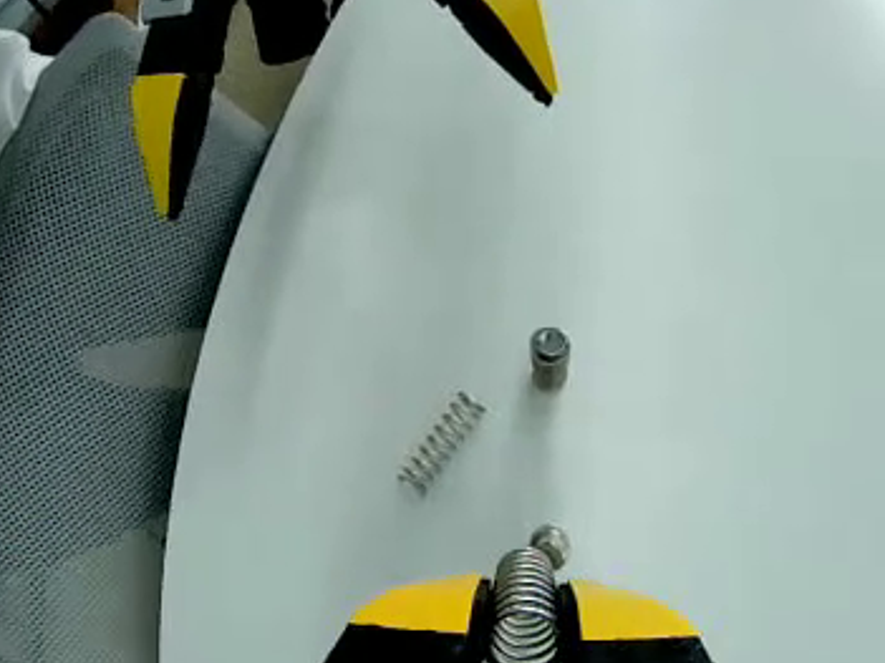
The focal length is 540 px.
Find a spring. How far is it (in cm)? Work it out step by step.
Pixel: (422, 465)
Edge pixels: (408, 486), (473, 399)
Apparent size = sqrt((473 - 408)^2 + (486 - 399)^2) = 109 px
Real size ≈ 5.2 cm
Distance from the camera = focal length * real size / apparent size = 540 * 5.2 / 109 = 25.8 cm
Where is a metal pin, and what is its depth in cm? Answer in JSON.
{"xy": [550, 349], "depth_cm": 20.0}
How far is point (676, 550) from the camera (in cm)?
22.6
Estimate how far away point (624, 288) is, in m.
0.267
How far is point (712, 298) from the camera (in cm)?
26.2
